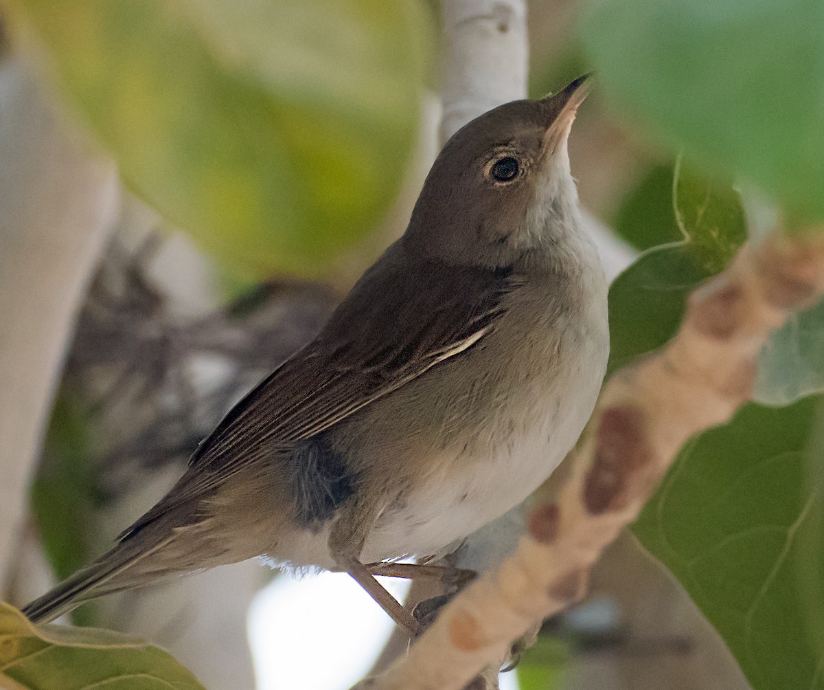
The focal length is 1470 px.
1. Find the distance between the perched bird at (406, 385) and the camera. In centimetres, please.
Maybe 23.9 centimetres.
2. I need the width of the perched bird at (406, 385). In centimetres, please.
About 4.3 centimetres across.
